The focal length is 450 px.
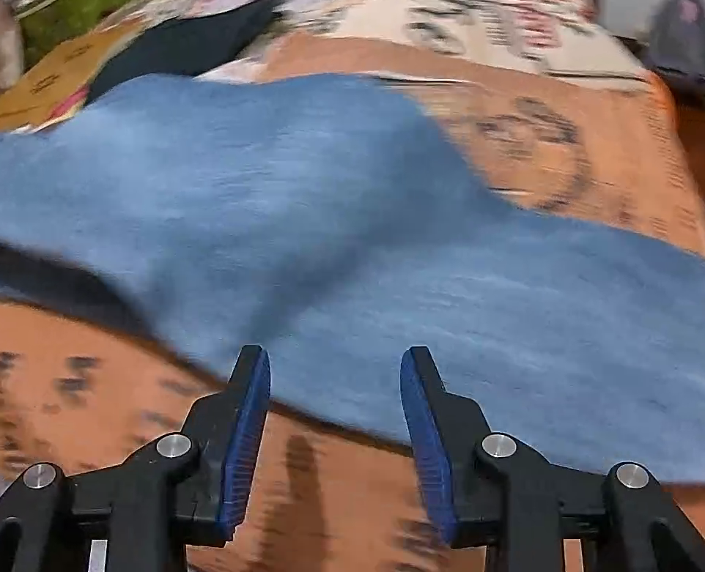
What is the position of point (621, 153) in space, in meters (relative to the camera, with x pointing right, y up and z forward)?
(0.237, 0.111, 0.336)

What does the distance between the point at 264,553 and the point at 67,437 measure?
0.084m

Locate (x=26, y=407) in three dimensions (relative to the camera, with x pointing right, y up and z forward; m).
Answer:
(-0.132, -0.053, 0.147)

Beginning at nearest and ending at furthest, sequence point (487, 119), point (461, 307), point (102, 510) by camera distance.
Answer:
point (102, 510) → point (461, 307) → point (487, 119)

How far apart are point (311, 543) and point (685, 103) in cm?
175.2

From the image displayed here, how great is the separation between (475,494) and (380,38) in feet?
1.559

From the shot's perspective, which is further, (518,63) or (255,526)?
(518,63)

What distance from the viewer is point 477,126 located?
0.352 m

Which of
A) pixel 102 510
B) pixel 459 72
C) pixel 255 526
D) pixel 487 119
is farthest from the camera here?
pixel 459 72

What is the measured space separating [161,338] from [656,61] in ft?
5.609

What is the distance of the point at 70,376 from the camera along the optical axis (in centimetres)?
15.6

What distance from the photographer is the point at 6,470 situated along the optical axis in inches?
5.19

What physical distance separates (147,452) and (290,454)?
0.084 m

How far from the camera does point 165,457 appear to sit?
7.1 centimetres

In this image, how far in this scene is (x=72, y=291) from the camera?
0.181m

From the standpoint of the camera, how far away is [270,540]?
13.1cm

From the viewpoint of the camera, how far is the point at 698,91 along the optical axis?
109.5 cm

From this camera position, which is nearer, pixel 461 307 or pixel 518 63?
pixel 461 307

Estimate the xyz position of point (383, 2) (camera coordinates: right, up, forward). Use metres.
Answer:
(0.043, 0.349, 0.484)

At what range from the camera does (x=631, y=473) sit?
0.067 metres

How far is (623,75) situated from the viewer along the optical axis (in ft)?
1.334

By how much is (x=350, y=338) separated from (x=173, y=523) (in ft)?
0.373

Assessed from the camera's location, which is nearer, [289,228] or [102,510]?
[102,510]
